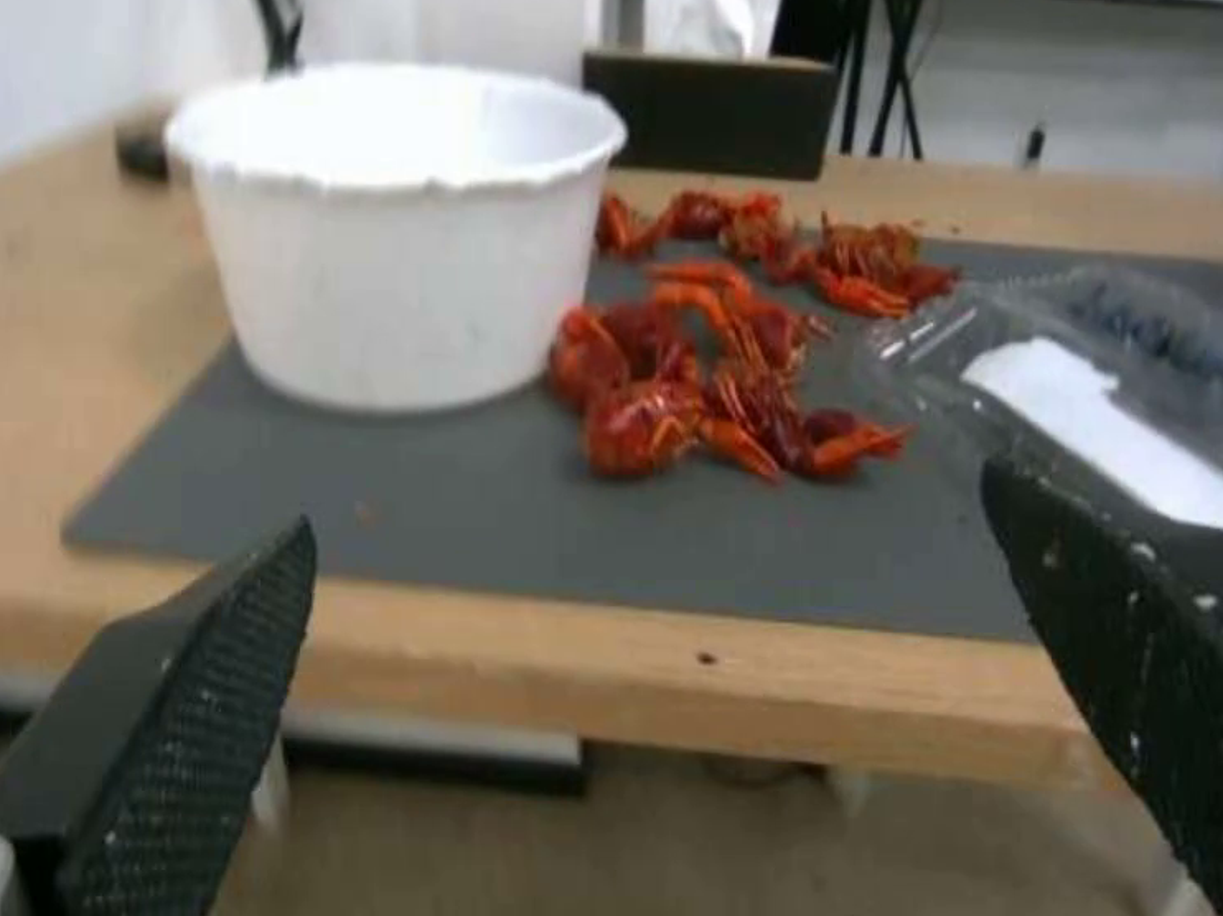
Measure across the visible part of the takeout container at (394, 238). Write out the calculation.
Actual size ~ 18.3 cm
Edges: (210, 238), (590, 238)
Apparent size = 590 - 210 = 380 px
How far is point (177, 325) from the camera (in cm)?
47.0
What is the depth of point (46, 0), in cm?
86.9
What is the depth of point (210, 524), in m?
0.323
